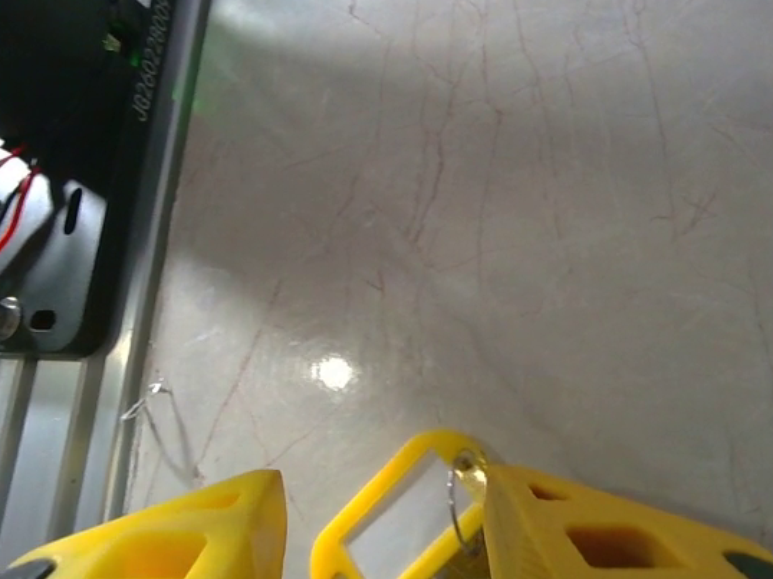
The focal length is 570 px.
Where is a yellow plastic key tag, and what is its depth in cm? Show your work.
Position in the image: (391, 538)
Edges: (363, 490), (442, 567)
Span in the image = sqrt((442 - 363)^2 + (567 - 490)^2) = 110 px
True span: about 2.2 cm
Distance = focal length * true span / span in the image = 570 * 2.2 / 110 = 11.4 cm
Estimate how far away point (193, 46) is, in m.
0.19
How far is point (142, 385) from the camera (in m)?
0.16
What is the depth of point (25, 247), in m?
0.18
